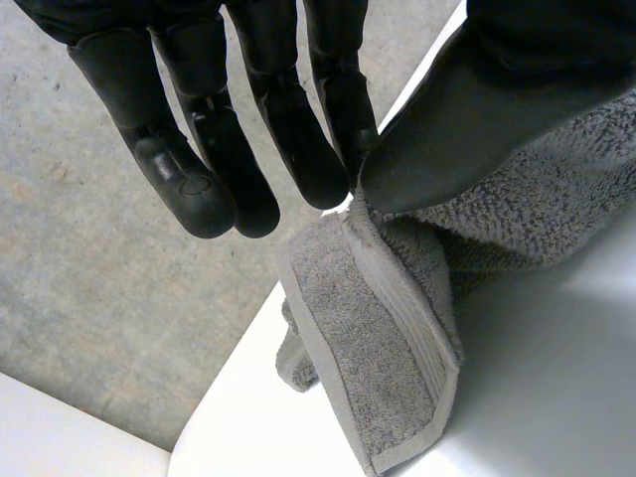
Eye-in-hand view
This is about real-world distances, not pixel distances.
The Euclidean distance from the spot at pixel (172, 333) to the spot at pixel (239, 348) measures 127 millimetres.
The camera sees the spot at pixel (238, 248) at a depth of 721 millimetres.
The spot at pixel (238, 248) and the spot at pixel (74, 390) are 365 millimetres apart.
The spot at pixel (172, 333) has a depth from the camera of 697 millimetres.
